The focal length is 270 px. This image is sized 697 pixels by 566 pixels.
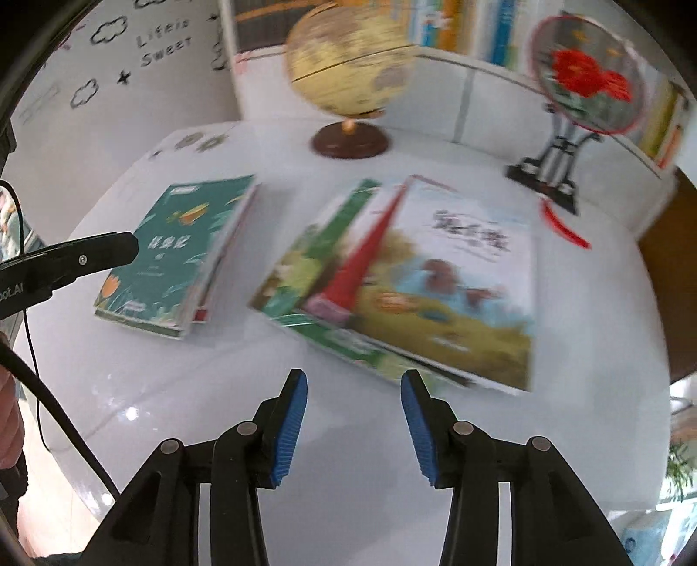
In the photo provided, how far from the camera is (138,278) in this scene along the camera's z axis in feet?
0.764

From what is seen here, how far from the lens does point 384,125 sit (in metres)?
0.450

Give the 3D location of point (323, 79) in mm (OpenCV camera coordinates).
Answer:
(-36, -288, 243)

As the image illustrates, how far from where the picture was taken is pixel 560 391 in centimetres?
20.3

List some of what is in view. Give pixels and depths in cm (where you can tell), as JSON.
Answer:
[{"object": "white table", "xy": [218, 392], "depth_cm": 20.8}, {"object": "globe", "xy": [349, 65]}, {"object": "green book", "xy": [174, 257], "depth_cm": 24.4}]

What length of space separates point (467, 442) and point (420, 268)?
0.617 feet

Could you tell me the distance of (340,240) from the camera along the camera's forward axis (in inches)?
10.54

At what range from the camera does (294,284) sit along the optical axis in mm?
247

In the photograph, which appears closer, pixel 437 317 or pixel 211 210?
pixel 437 317

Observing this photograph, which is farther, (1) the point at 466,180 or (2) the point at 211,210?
(1) the point at 466,180

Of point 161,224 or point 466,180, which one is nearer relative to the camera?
point 161,224

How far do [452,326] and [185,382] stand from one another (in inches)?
9.66

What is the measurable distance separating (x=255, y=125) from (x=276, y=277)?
46.8 cm

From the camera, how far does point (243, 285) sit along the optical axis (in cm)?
26.5

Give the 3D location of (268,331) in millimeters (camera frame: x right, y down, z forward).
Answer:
(-77, 21, 239)

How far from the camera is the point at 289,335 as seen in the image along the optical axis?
236 millimetres

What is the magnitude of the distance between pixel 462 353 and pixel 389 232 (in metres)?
0.136

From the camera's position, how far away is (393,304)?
0.718ft
